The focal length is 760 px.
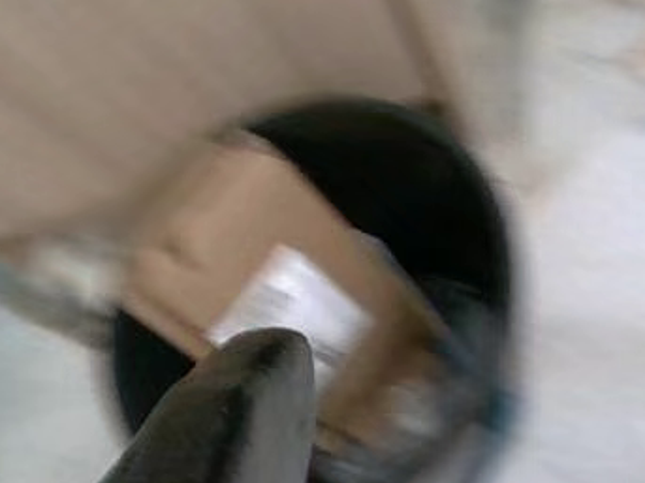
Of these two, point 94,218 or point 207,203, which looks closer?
point 207,203

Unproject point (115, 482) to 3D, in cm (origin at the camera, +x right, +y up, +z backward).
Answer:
(-1.7, -2.0, -6.6)

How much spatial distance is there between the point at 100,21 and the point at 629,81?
0.526 m

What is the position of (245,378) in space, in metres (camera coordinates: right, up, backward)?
(-0.008, -0.014, -0.078)

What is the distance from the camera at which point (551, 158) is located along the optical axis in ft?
2.630

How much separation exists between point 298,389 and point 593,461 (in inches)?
24.70

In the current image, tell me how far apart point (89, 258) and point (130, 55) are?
1.243ft

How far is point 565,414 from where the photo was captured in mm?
670

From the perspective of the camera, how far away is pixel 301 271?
58.9cm

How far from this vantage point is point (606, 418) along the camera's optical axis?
2.145 feet

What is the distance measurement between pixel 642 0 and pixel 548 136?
7.40 inches

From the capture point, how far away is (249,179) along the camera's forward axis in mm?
547

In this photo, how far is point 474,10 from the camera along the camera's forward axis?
89.8 centimetres

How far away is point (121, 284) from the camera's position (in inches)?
21.42

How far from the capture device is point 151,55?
659 millimetres

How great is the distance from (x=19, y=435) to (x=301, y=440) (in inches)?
36.02

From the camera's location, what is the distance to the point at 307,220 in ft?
1.892

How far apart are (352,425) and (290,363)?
1.860 feet

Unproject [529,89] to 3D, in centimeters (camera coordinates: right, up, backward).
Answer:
(22.8, 16.8, -84.1)
